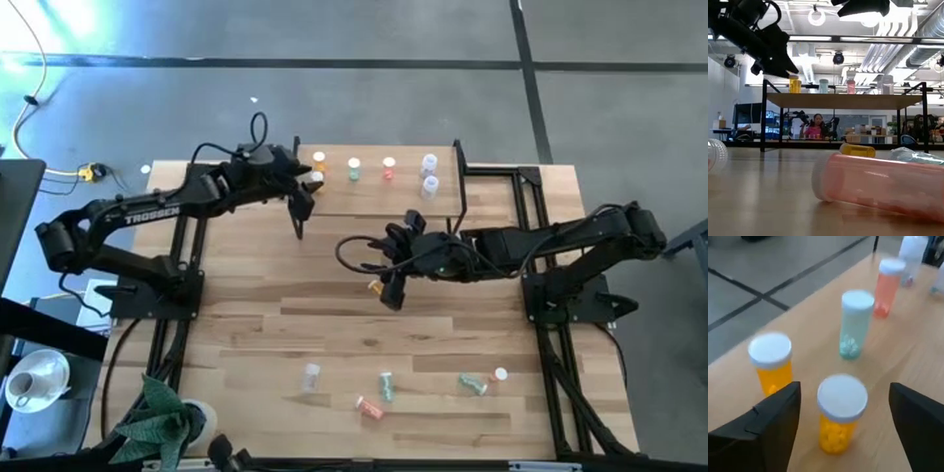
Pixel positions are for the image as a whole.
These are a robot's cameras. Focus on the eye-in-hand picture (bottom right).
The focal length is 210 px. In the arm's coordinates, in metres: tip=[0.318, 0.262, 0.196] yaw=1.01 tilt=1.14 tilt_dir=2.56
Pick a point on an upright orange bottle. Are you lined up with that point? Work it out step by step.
Upright orange bottle: at (839, 412)
Where the gripper would land if it went straight down: (849, 396)
Offset right in the image ≈ -0.006 m
Offset up in the image ≈ -0.010 m
Image right, in the arm's axes = (cos(yaw), sin(yaw)) = (cos(1.01), sin(1.01)) = (0.532, 0.847)
Image up, in the arm's axes = (-sin(yaw), cos(yaw)) = (-0.847, 0.532)
Move = offset right * image right + offset up * image up = -0.006 * (0.532, 0.847) + (-0.010) * (-0.847, 0.532) = (0.005, -0.010) m
Target = tip + move = (0.318, 0.262) + (0.005, -0.010) = (0.323, 0.252) m
Length of the move = sqrt(0.005^2 + (-0.010)^2) = 0.011 m
Lined up (within 0.02 m)? 0.011 < 0.02, so yes
